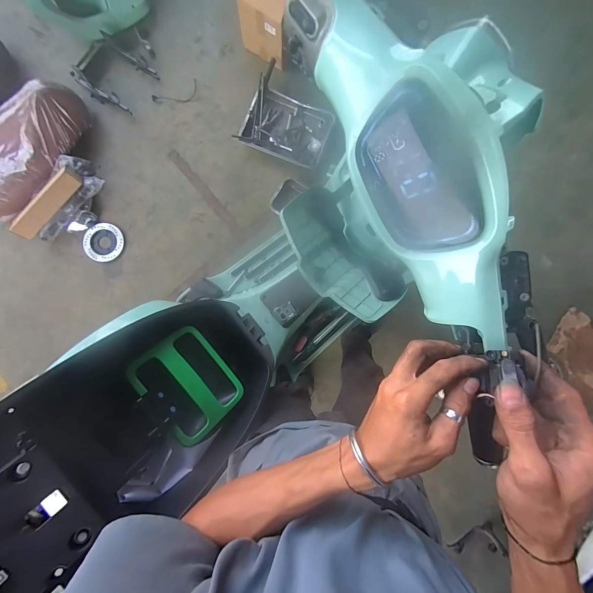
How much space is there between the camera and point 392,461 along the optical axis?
0.255m

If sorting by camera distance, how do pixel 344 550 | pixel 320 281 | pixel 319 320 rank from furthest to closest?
pixel 319 320 → pixel 320 281 → pixel 344 550

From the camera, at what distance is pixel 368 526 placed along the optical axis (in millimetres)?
313

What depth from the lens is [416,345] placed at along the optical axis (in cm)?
27.4

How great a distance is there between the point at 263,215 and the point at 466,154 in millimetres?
1211

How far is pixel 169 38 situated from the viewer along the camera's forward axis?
1345 millimetres

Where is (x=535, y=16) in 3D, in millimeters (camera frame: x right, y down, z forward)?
(1308, -1533, 1576)

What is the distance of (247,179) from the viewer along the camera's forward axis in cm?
134.6

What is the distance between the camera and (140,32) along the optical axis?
131.7 cm

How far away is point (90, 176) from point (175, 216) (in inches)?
15.46

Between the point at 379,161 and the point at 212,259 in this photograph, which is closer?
the point at 379,161

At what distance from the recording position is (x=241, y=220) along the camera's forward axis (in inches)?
53.36

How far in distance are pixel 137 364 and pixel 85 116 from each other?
1360 mm

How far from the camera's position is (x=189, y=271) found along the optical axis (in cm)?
130.3

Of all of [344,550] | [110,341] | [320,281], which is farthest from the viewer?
[320,281]

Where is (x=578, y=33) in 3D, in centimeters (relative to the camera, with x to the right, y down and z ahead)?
(147.1, -137.3, 150.1)

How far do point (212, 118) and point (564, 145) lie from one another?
171.0cm

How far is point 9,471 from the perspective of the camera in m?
0.332

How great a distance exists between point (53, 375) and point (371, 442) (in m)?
0.410

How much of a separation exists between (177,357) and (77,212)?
1.147 meters

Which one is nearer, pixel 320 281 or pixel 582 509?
pixel 582 509

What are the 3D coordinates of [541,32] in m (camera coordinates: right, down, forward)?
(1.341, -1.445, 1.577)

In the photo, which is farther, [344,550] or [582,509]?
[344,550]
